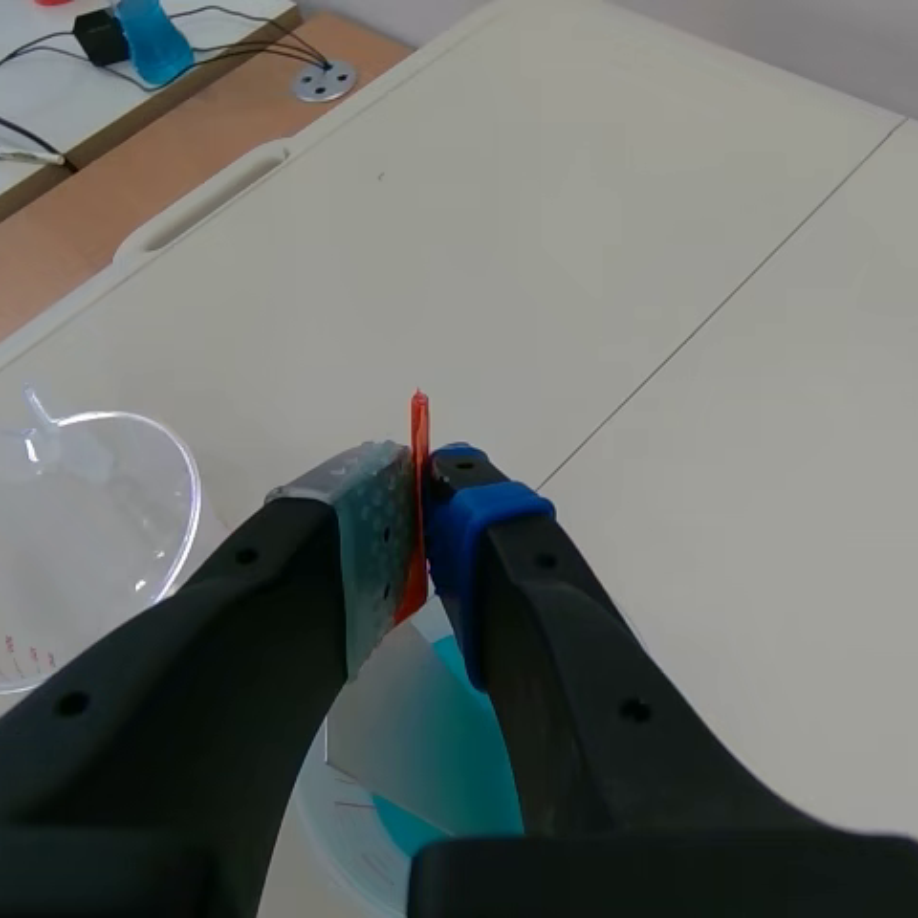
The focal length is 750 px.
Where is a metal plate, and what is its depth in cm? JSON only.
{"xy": [316, 85], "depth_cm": 84.7}
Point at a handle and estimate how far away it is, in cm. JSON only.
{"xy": [197, 205], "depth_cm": 44.3}
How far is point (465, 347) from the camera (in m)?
0.35
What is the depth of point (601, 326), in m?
0.35
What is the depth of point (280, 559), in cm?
8.8
